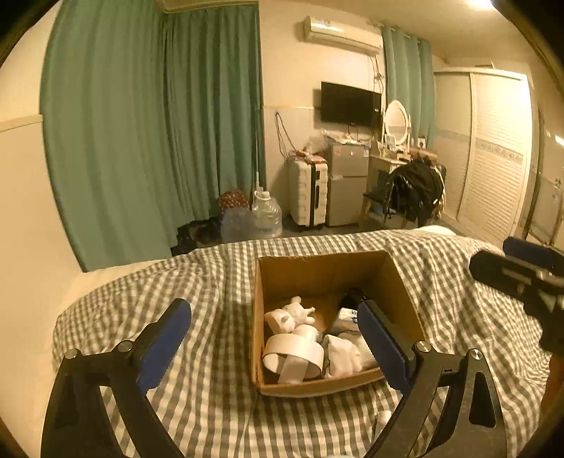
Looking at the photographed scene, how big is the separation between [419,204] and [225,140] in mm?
1830

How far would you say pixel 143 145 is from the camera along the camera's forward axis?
117.2 centimetres

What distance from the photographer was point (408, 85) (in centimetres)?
171.9

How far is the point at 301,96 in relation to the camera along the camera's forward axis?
180.3 cm

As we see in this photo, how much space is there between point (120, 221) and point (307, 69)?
211.6 cm

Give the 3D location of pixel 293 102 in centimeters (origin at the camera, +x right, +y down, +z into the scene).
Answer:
(18.7, -137.3, 183.0)

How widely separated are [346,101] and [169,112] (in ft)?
5.765

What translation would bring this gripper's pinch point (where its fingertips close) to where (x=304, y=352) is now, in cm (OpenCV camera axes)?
(3.5, 9.9, 10.3)

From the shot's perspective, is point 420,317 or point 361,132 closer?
point 420,317

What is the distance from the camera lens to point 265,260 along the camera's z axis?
321 mm

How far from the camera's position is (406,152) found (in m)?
1.986

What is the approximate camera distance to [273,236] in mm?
1731

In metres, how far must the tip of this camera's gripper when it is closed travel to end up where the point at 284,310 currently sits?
0.212

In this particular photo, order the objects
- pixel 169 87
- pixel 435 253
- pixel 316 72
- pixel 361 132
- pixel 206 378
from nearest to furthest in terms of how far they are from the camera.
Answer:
pixel 206 378 → pixel 435 253 → pixel 169 87 → pixel 316 72 → pixel 361 132

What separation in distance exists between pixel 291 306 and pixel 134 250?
3.556 feet

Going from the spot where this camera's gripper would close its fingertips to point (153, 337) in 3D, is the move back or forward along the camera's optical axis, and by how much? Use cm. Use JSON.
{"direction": "back", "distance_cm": 5.7}

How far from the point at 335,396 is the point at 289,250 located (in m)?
0.339

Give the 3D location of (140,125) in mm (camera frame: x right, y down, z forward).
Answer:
(-905, -772, 1094)

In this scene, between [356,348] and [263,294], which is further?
[263,294]

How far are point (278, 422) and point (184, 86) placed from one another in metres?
2.393

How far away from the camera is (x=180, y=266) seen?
48.5 centimetres

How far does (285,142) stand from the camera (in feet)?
6.594

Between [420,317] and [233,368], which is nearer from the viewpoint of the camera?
[233,368]

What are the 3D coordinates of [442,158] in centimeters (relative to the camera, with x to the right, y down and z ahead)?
(220.6, -108.7, 205.9)

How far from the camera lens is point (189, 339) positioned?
0.264m

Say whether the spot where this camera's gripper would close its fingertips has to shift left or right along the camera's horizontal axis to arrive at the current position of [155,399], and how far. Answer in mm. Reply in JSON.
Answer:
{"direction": "left", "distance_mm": 132}

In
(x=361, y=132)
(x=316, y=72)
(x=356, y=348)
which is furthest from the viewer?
(x=361, y=132)
